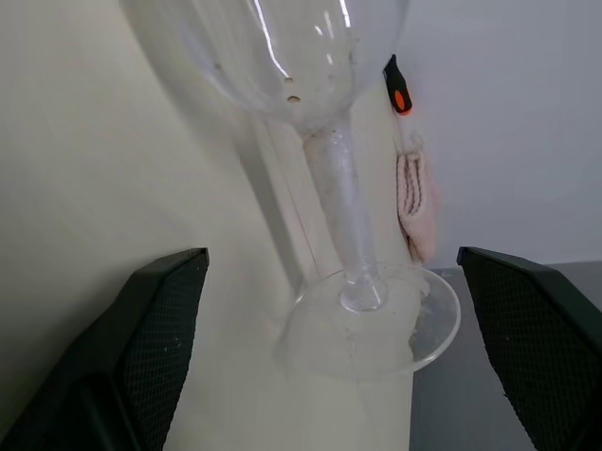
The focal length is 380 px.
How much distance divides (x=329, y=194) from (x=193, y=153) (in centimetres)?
4.2

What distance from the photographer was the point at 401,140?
52.1 centimetres

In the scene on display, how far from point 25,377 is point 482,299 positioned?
0.313 ft

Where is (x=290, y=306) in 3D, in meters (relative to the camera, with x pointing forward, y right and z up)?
(0.158, -0.005, -0.034)

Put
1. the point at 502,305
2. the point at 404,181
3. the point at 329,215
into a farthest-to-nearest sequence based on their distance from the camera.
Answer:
the point at 404,181 → the point at 329,215 → the point at 502,305

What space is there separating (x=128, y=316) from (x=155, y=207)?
35 millimetres

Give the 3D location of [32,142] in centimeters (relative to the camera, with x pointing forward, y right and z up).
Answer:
(6.6, -4.8, 1.5)

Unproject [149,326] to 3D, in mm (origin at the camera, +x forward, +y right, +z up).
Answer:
(64, -26, -17)

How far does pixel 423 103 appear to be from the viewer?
0.493 m

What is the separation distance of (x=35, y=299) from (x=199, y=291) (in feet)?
0.106

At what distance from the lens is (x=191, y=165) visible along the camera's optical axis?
0.104 m

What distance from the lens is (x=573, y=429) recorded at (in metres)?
0.062

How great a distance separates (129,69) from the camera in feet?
0.288

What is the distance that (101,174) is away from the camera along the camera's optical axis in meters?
0.078

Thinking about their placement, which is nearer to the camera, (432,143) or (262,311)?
(262,311)

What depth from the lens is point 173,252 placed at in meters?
0.093

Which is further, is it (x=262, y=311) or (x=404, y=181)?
(x=404, y=181)

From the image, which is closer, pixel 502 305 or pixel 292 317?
pixel 502 305

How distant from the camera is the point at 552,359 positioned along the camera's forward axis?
0.217 ft

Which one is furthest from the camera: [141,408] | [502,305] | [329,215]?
[329,215]

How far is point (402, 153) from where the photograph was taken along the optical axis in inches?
19.22
